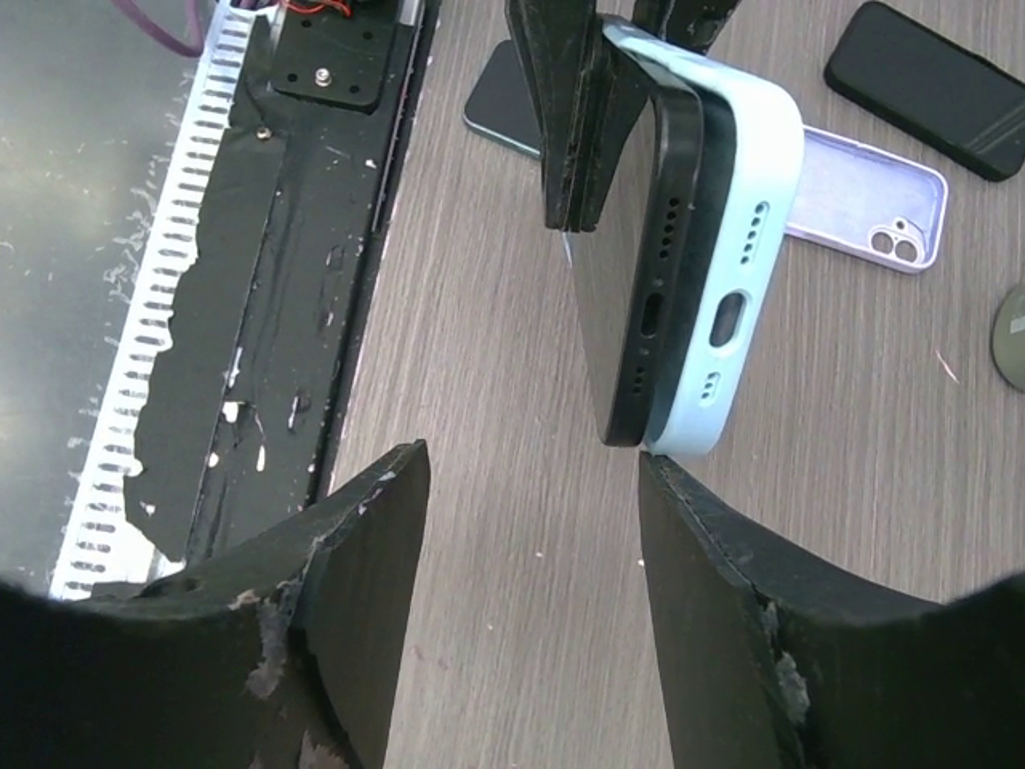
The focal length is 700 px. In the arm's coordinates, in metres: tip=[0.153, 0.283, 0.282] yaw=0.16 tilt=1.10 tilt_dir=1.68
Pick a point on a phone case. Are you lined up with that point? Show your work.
Phone case: at (867, 209)
Spot straight below the gripper: (488, 509)
Offset right in the picture ≈ 0.250 m
Offset up in the picture ≈ 0.202 m
Picture right, in the arm's axes = (cos(yaw), sin(yaw)) = (cos(0.16), sin(0.16)) = (0.987, 0.159)
Picture up, in the arm's axes = (-sin(yaw), cos(yaw)) = (-0.159, 0.987)
Move = offset right × picture right + offset up × picture up = 0.250 × (0.987, 0.159) + 0.202 × (-0.159, 0.987) = (0.215, 0.239) m
Target = tip + move = (0.153, 0.283) + (0.215, 0.239) = (0.368, 0.522) m
Distance to move = √(0.215² + 0.239²) = 0.321 m
Lined up (within 0.02 m)? 0.321 ≥ 0.02, so no
